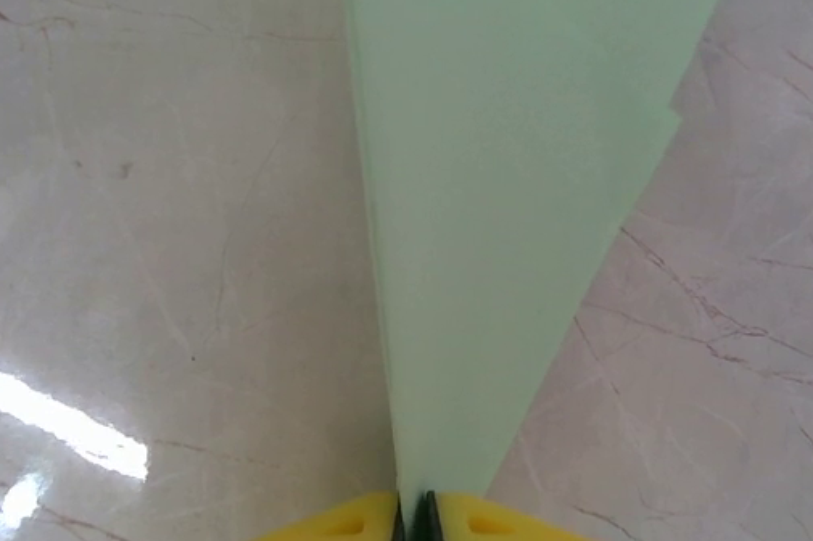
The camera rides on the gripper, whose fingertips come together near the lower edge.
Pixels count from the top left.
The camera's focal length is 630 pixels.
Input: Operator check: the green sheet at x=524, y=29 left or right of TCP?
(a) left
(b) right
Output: b
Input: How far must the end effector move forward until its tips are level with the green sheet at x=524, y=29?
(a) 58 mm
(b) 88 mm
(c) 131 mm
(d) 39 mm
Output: d
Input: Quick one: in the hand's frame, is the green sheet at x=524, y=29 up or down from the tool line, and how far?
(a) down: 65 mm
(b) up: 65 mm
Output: b
